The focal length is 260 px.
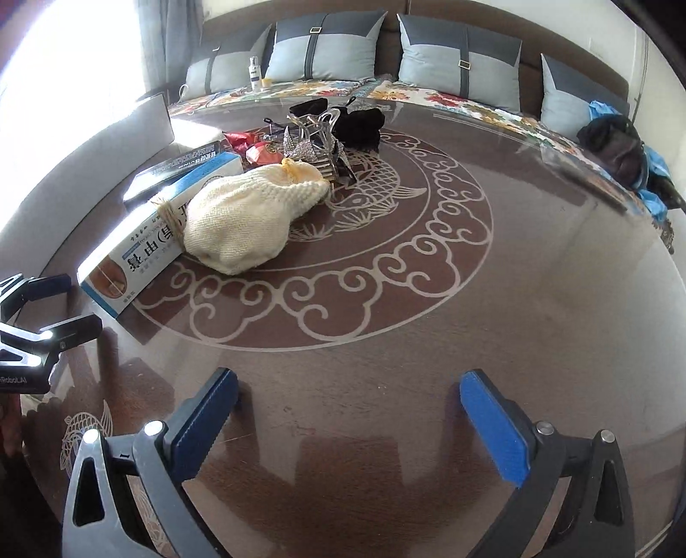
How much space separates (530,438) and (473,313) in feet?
0.282

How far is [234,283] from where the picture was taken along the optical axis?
147mm

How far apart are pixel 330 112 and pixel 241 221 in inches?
5.59

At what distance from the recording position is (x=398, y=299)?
0.140 metres

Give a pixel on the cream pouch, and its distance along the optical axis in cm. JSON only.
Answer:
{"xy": [253, 214], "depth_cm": 13.5}

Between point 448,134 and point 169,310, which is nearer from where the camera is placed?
point 169,310

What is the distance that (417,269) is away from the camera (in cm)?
15.3

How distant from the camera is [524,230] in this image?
179 mm

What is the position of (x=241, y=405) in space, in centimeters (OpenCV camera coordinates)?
(-4.9, 5.1, 10.7)

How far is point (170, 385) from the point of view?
0.109 metres

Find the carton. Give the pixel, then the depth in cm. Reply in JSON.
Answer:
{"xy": [145, 249], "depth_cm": 13.3}

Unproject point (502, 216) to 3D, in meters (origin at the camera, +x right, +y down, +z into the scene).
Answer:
(0.131, -0.065, 0.188)

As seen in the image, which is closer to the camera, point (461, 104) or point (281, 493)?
point (281, 493)

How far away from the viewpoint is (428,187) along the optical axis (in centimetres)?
20.7

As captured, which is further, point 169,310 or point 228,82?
point 228,82

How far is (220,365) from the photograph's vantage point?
0.118 m

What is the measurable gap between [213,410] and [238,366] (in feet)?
0.114

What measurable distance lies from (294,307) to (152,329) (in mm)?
93

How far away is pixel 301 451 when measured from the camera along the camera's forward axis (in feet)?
0.315
